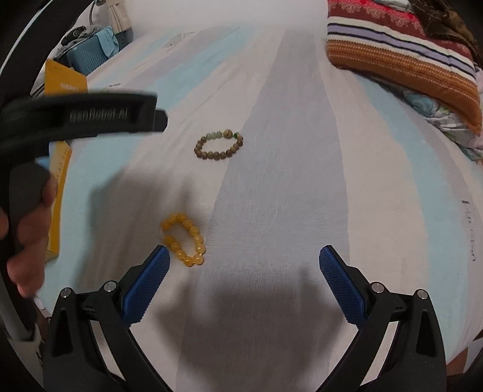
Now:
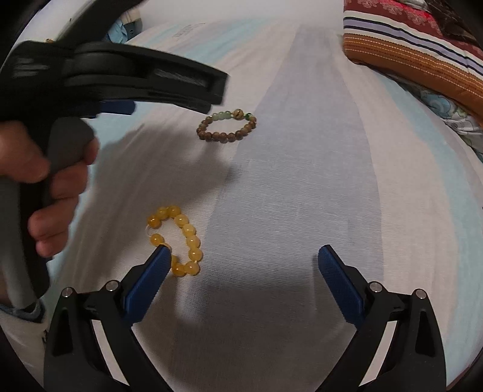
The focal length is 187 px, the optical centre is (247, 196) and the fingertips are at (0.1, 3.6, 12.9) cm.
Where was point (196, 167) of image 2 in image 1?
[196, 181]
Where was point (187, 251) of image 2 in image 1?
[194, 247]
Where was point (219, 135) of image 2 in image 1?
[212, 154]
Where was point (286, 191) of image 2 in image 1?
[269, 199]
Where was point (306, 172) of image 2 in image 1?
[285, 183]
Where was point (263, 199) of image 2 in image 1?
[250, 205]
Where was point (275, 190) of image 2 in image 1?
[260, 198]
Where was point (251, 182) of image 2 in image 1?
[241, 192]
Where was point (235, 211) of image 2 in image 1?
[229, 215]
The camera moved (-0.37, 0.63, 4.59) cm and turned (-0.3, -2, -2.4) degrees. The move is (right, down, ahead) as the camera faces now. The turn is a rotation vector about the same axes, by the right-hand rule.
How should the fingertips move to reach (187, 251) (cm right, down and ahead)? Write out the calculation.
Same point in image 1: (194, 247)
Lens distortion: small
Without the rotation = (194, 247) rotated by (0.3, 2, 2.4) degrees = (199, 243)
Shift in x = 199 - 187 = 12 px
Pixels from centre = 199 - 247 = -48 px
Depth = (focal length × move right - pixels from centre × move ahead) / shift = (187 × (-0.37) - (-48) × 4.59) / 12 = (-69.19 - (-220.32)) / 12 = 151.13 / 12 = 12.6 cm
Right of the camera ≈ -4.3 cm
Down from the camera ≈ 4.0 cm
From the fingertips = (right, down, depth) - fingertips = (-4.3, 4.0, 12.6) - (0.1, 3.6, 12.9) = (-4.4, 0.4, -0.3) cm
Is that point where the fingertips would close? maybe
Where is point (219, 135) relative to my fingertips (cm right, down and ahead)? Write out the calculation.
Same point in image 1: (212, 154)
Lens distortion: small
Without the rotation = (212, 154) rotated by (0.3, 2, 2.4) degrees = (220, 152)
Shift in y = 152 - 135 = 17 px
Pixels from centre = 152 - 196 = -44 px
Depth = (focal length × move down - pixels from centre × move ahead) / shift = (187 × 0.63 - (-44) × 4.59) / 17 = (117.81 - (-201.96)) / 17 = 319.77 / 17 = 18.8 cm
Right of the camera ≈ -3.0 cm
Down from the camera ≈ -6.4 cm
From the fingertips = (right, down, depth) - fingertips = (-3.0, -6.4, 18.8) - (0.1, 3.6, 12.9) = (-3.1, -10.0, 5.9) cm
Is that point where the fingertips would close? no
